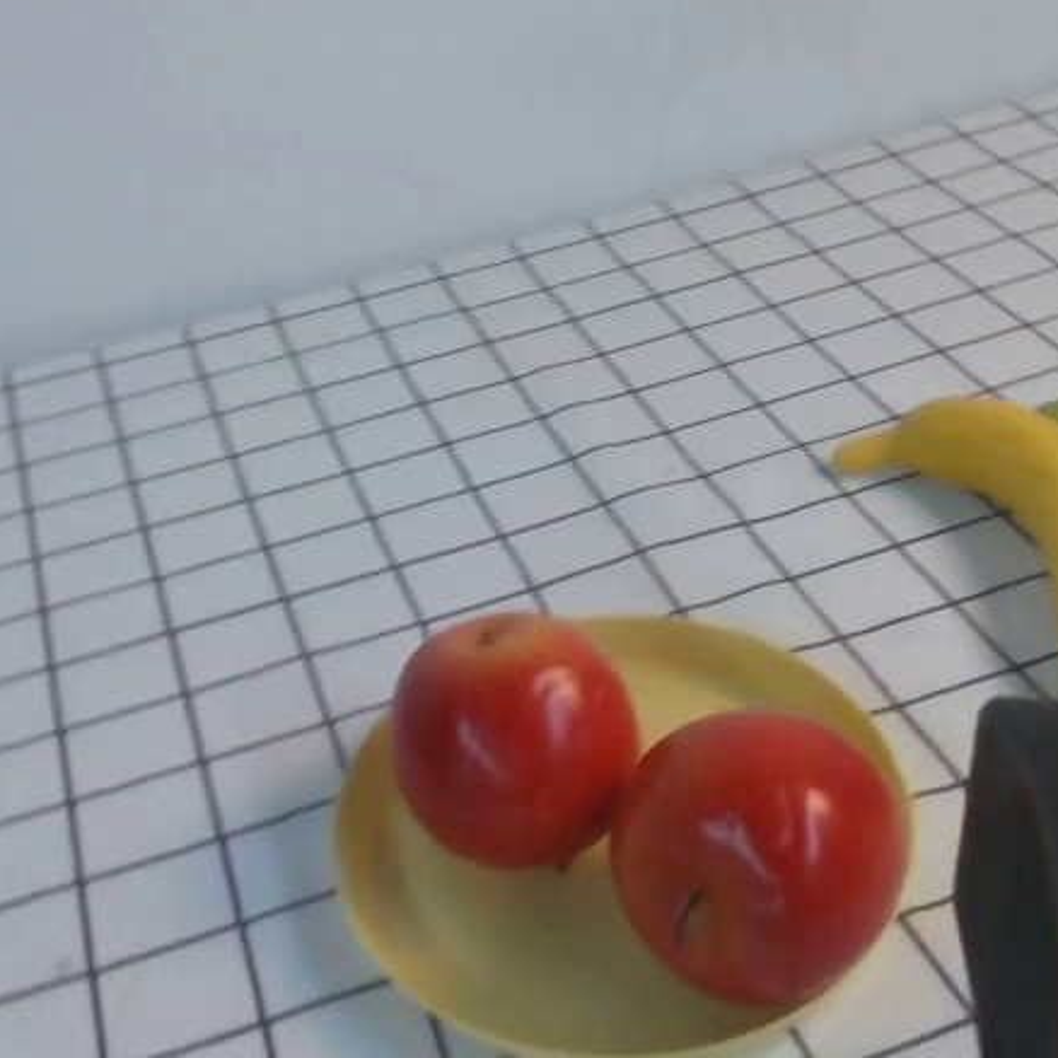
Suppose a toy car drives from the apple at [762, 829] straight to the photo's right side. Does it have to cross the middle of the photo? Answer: no
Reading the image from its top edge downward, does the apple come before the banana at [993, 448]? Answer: no
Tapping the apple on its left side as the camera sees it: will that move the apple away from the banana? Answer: no
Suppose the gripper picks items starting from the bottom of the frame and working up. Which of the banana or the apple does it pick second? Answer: the banana
